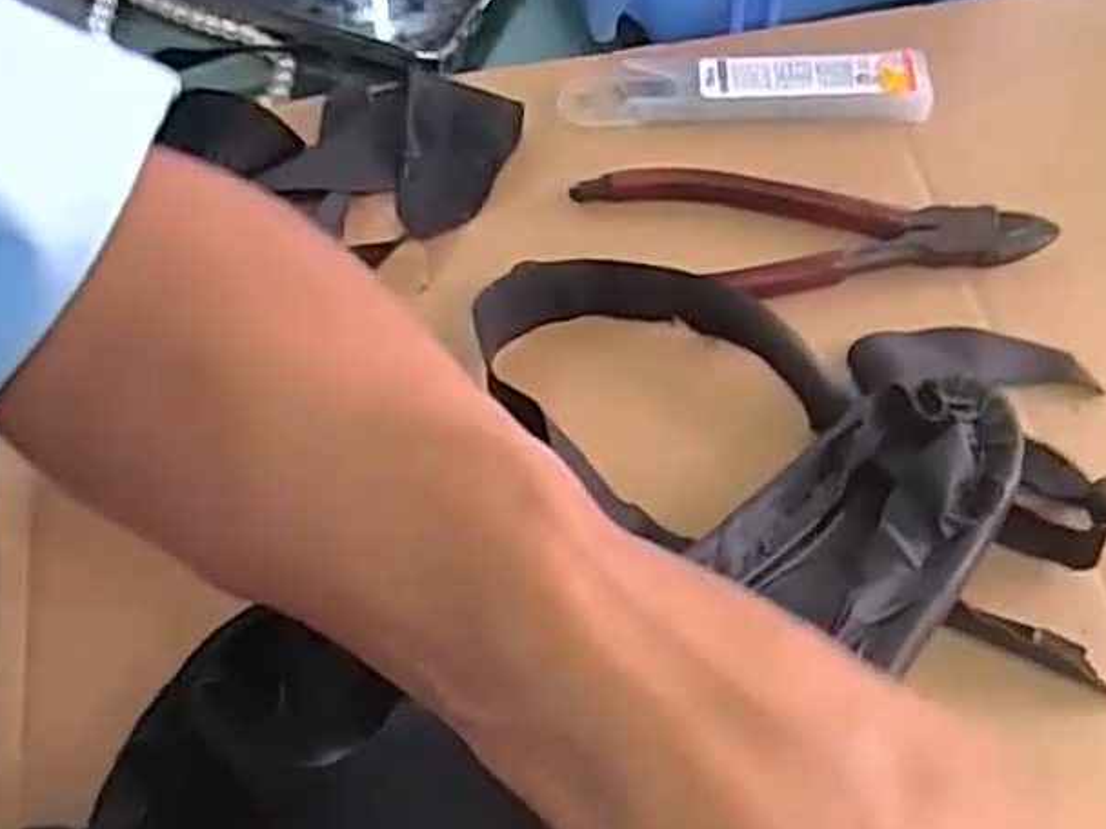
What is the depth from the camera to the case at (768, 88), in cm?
38.0
